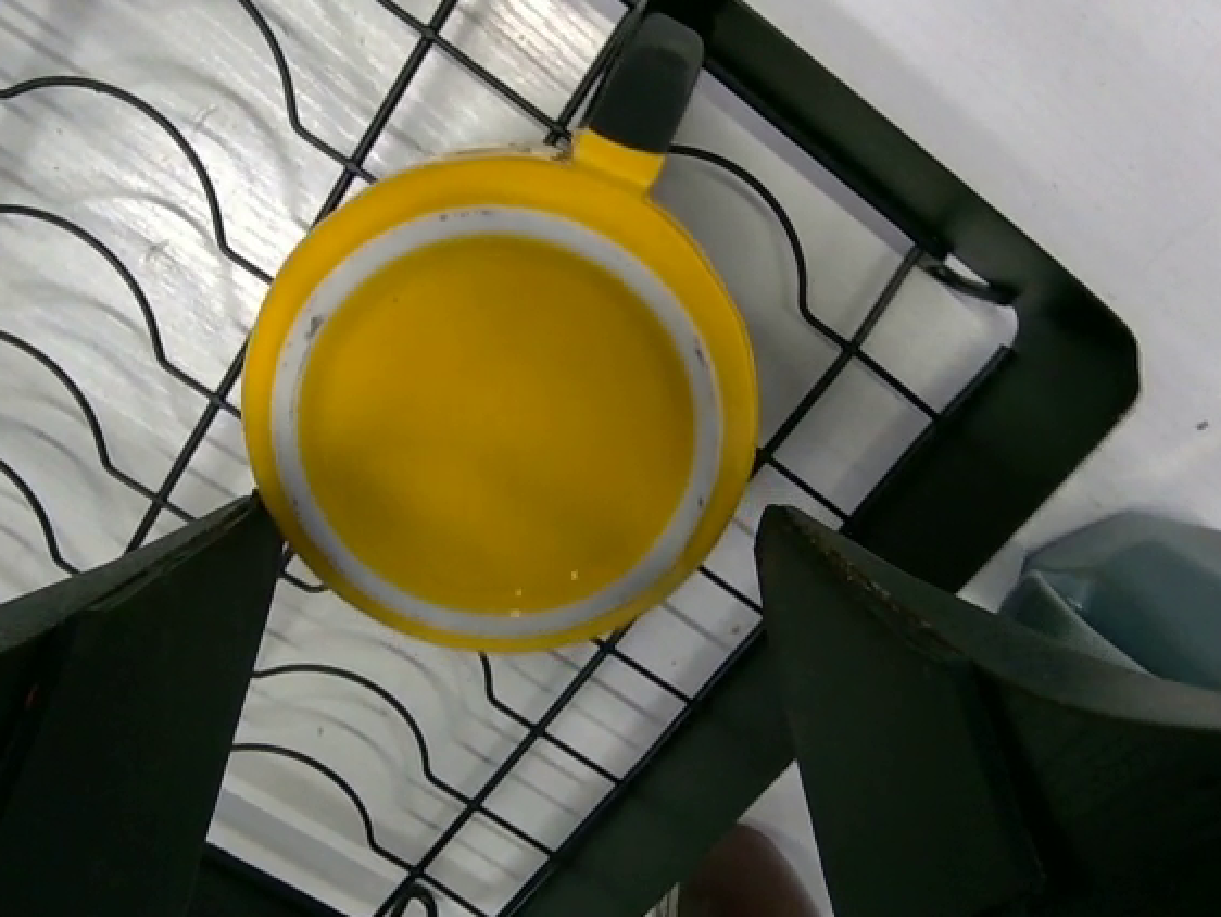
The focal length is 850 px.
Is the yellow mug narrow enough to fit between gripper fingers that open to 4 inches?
yes
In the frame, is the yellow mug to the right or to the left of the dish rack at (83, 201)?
right
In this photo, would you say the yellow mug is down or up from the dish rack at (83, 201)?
down
